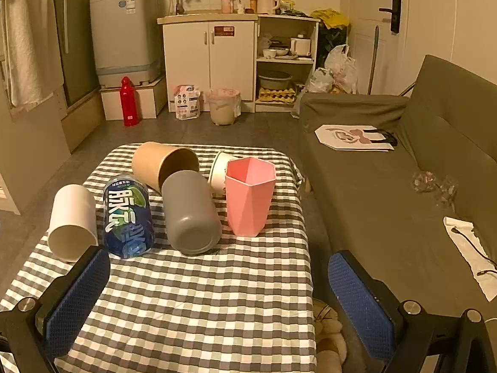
<question>Suppose a bug flipped the camera feed horizontally. Would the white cup @ (72, 224) then show up to the left or right of the pink faceted cup @ (248, 198)?</question>
<answer>Right</answer>
<question>Which way should a virtual pan shift the view, left or right, so that the washing machine @ (122, 36) drifts toward the centre?</question>
<answer>Left</answer>
<question>Is it wrong to say that the pink faceted cup @ (248, 198) sits right of the brown paper cup @ (163, 166) from the camera's point of view?</question>
<answer>No</answer>
